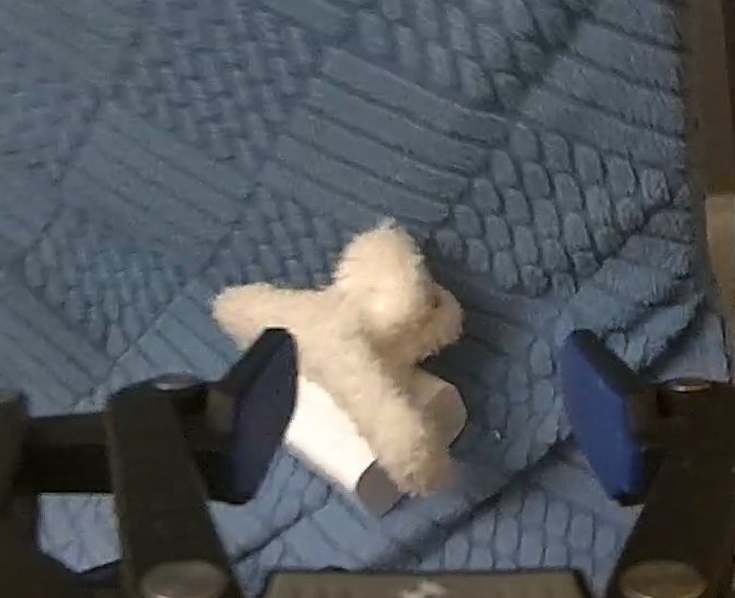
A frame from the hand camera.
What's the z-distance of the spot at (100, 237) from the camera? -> 331 mm.
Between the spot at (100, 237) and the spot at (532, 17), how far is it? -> 202 mm.
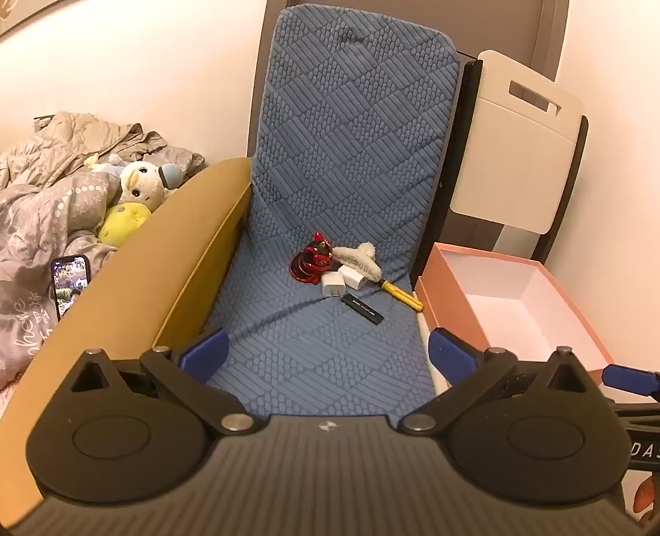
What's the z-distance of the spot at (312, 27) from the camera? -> 449 mm.
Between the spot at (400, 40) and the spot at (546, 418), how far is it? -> 614 mm.
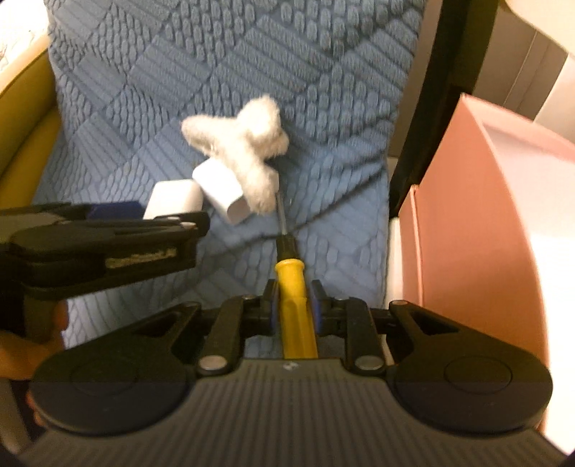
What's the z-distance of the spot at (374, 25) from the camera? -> 134 mm.
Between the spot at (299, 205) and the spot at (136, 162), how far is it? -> 171 mm.
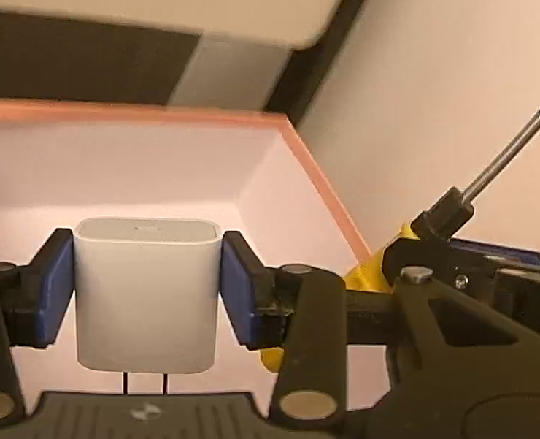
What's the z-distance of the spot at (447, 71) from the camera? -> 529 mm.
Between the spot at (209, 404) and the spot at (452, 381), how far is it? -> 33 mm.
